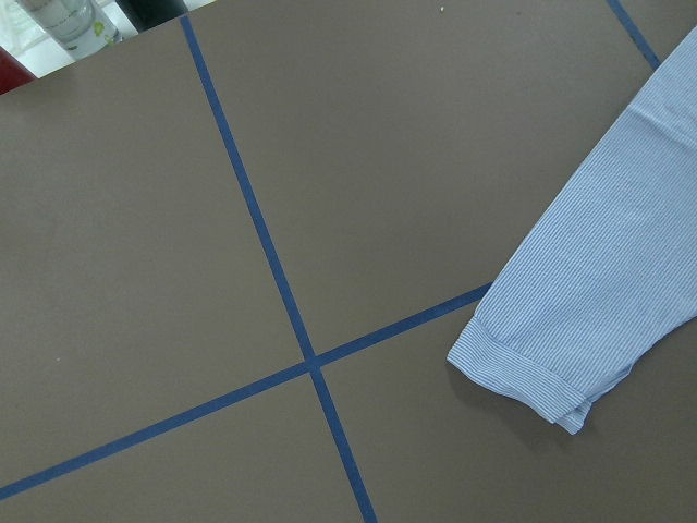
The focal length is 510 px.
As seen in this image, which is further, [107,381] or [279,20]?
[279,20]

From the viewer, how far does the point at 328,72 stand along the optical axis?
512mm

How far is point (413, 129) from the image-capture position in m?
0.486

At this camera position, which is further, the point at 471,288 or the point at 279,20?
the point at 279,20

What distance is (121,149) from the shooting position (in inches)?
20.34

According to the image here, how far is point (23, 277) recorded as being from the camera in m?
0.494

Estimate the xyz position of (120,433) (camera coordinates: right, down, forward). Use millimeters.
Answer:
(-202, 149, 446)

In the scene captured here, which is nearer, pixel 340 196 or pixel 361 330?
pixel 361 330

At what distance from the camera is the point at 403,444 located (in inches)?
16.47

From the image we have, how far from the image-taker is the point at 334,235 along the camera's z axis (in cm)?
46.9

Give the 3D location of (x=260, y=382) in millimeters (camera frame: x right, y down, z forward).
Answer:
(-77, 104, 443)

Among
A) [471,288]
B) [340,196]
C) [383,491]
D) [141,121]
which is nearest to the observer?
[383,491]

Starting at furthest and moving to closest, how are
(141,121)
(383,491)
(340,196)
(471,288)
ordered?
(141,121) → (340,196) → (471,288) → (383,491)

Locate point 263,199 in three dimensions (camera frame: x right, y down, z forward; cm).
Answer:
(-8.2, -6.2, 48.6)

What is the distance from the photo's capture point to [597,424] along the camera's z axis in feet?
1.331

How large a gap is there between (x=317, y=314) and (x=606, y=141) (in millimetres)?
306

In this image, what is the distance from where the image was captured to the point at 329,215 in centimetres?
47.4

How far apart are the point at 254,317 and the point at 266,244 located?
0.069 metres

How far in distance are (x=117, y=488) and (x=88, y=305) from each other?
0.547ft

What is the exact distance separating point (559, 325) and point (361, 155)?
9.25 inches

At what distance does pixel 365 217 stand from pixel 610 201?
218 millimetres

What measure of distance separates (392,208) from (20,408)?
0.387 m

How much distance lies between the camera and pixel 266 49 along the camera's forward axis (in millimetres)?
526
